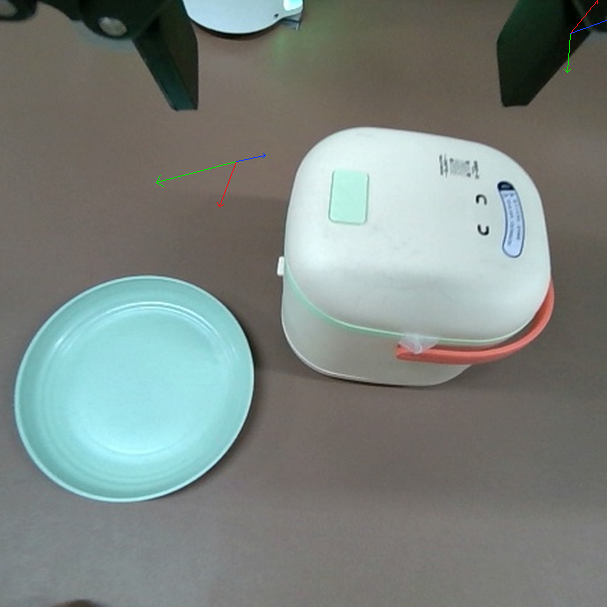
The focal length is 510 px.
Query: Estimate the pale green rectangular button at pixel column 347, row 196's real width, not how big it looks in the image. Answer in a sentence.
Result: It measures about 2.6 centimetres.
